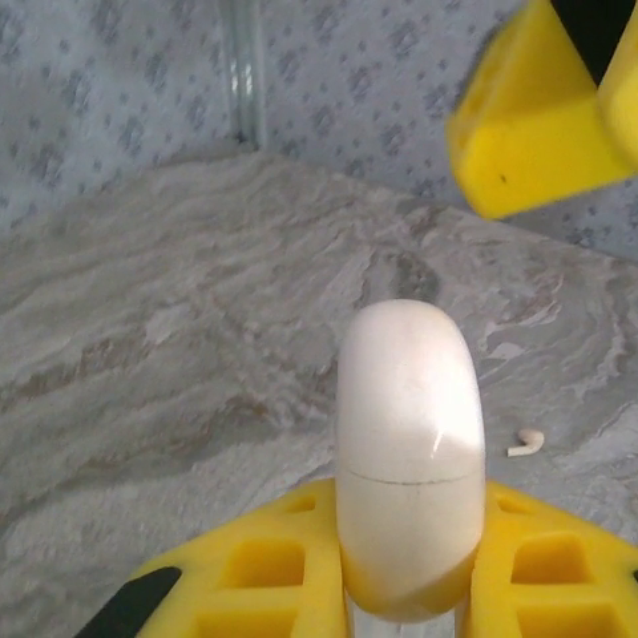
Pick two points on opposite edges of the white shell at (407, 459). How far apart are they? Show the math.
Actual size ≈ 1.9 cm
Edges: (338, 459), (484, 459)
Size in the image = 484 − 338 = 146 px
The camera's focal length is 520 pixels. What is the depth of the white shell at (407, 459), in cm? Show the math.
Depth = focal length × actual size / size in the image = 520 × 1.9 / 146 = 6.8 cm
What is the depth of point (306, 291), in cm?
49.4
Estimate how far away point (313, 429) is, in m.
0.371
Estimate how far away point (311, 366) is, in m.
0.420
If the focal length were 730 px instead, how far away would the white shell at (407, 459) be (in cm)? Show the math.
Depth = focal length × actual size / size in the image = 730 × 1.9 / 146 = 9.5 cm
